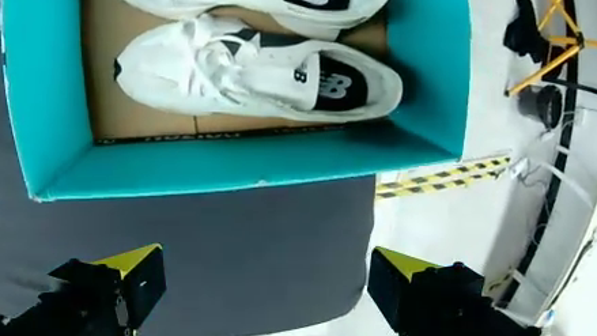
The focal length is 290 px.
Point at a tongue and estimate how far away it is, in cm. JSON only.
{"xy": [291, 86], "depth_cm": 24.2}
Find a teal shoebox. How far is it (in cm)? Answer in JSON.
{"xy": [59, 169], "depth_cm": 23.0}
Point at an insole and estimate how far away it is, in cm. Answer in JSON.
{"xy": [343, 90], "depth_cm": 30.9}
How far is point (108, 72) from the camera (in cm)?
30.0
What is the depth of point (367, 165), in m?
0.232
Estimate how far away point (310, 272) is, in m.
0.447
